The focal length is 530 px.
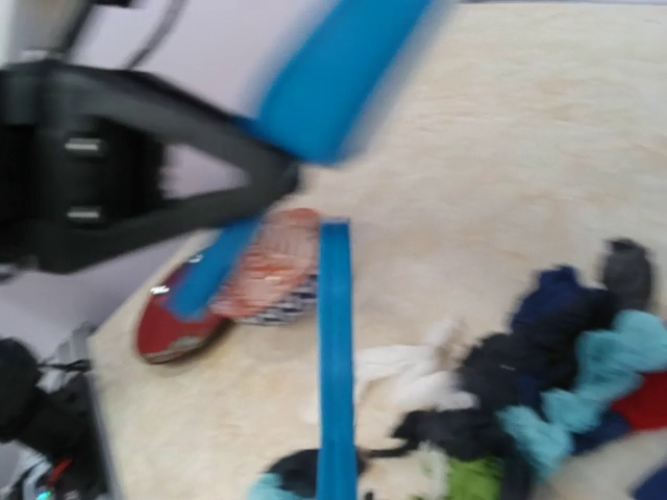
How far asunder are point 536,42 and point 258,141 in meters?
0.52

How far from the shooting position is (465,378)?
30.8 cm

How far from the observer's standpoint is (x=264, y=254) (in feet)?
1.62

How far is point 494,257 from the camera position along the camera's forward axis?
38.4 centimetres

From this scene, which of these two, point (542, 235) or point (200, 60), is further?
point (200, 60)

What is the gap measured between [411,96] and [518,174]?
23.6cm

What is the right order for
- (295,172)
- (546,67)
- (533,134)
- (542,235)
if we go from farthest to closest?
(546,67), (533,134), (542,235), (295,172)

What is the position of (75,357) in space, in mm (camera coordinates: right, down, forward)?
(-329, 140, 645)

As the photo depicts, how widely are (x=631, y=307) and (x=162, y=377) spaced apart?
0.42 m

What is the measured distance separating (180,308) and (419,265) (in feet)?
0.90

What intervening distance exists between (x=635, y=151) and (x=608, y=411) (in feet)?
0.73

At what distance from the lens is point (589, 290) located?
306 mm

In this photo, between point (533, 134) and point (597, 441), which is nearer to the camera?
point (597, 441)

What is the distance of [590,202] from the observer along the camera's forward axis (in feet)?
1.20

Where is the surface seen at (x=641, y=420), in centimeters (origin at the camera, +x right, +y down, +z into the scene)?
(16.2, 8.8, 24.4)

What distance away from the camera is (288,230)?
486 mm

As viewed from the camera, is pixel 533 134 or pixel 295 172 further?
pixel 533 134

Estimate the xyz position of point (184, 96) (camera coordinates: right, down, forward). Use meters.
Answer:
(-0.050, -0.054, 0.179)

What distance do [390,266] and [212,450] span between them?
209 mm

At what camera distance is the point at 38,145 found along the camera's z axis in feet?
0.48

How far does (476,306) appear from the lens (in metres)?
0.36

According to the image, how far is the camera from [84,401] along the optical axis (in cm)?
53.1

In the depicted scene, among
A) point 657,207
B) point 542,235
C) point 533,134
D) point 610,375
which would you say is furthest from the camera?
point 533,134
